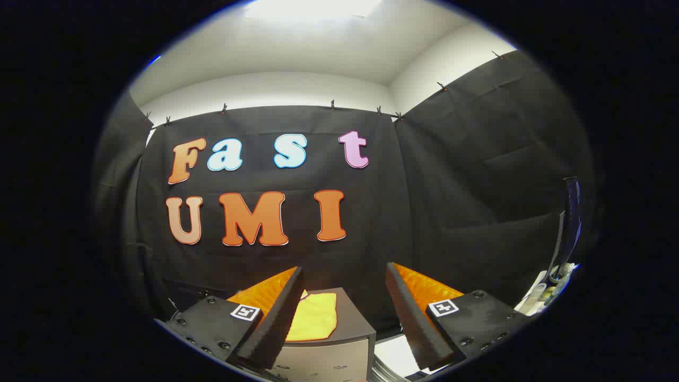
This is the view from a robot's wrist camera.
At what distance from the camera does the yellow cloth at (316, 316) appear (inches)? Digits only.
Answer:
13.4
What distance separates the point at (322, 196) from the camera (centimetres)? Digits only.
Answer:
92.6
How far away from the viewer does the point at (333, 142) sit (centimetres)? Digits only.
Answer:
104.2
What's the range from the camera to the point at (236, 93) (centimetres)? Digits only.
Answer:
108.7
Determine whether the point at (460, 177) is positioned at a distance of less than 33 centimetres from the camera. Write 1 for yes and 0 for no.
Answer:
0
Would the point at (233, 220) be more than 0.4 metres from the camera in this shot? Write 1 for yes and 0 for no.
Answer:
1
